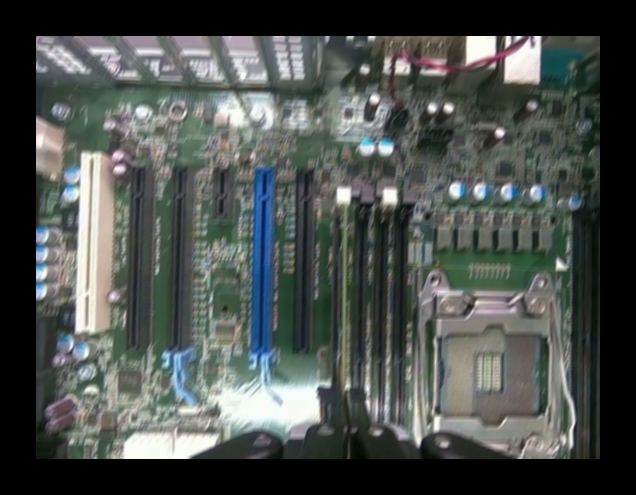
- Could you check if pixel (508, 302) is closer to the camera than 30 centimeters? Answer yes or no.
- yes
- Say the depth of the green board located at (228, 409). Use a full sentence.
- Measured from the camera, the green board located at (228, 409) is 19.1 centimeters away.
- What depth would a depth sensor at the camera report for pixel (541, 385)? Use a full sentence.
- The picture puts pixel (541, 385) at a depth of 19.1 centimeters.
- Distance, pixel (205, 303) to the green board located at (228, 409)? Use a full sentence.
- Pixel (205, 303) and the green board located at (228, 409) are 5.5 centimeters apart.
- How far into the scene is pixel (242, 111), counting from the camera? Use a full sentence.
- The estimated depth of pixel (242, 111) from the camera is 19.9 centimeters.
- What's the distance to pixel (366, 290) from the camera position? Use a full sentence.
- Relative to the camera, pixel (366, 290) sits at a depth of 19.3 centimeters.
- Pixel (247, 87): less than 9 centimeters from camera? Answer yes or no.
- no
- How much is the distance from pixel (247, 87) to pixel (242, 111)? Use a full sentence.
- Pixel (242, 111) lies at a distance from pixel (247, 87) of about 1.2 centimeters.
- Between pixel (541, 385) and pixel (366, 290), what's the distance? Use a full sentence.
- From pixel (541, 385) to pixel (366, 290) it is 10.3 centimeters.
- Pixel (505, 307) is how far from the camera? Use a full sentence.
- From the viewpoint of this photo, pixel (505, 307) is 18.9 centimeters away.
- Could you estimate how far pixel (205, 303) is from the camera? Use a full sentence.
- Looking through the camera, pixel (205, 303) is about 19.4 centimeters away.
